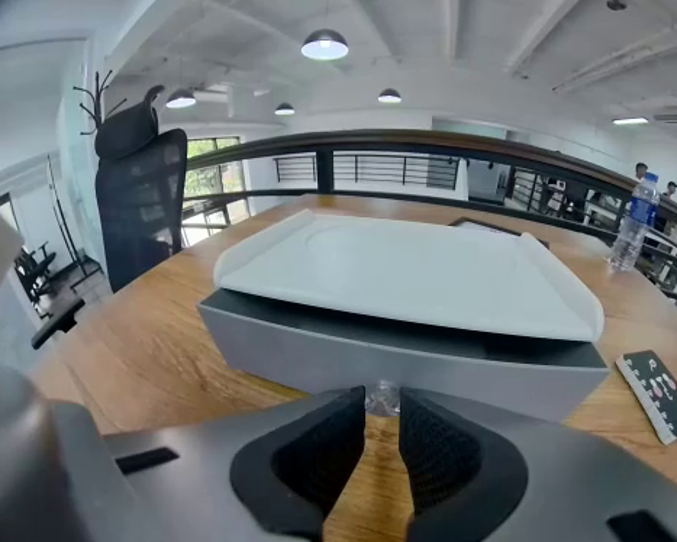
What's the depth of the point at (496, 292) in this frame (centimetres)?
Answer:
~11.2 centimetres.
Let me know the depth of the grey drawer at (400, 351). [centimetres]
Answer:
~10.1 centimetres.
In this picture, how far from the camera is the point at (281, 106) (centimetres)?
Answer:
~526.6 centimetres.
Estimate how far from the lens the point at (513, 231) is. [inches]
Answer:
~15.7 inches.
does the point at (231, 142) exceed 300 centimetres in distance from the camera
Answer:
Yes.
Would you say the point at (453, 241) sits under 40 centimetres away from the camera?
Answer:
Yes.
